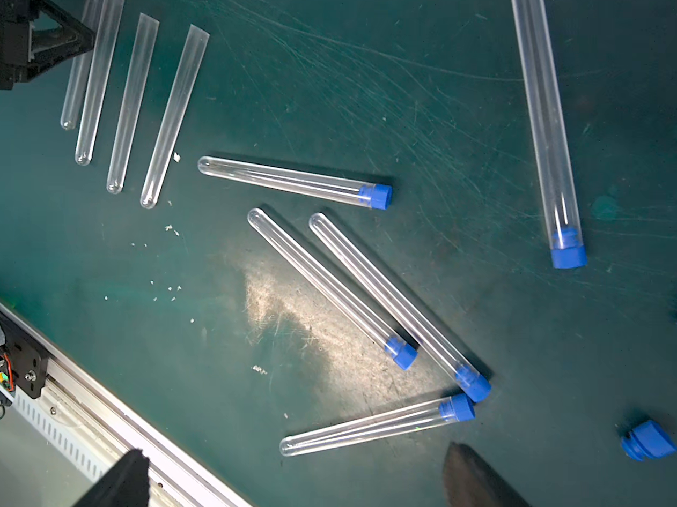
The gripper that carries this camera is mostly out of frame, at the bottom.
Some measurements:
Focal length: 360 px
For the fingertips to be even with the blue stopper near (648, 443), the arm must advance 0.08 m.
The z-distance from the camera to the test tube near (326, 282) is 0.28 m.
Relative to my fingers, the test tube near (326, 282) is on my right.
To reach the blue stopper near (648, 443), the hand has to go right.
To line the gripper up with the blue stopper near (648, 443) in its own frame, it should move 0.20 m to the right and 0.08 m down.
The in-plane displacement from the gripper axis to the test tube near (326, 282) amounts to 0.03 m to the right and 0.05 m down.
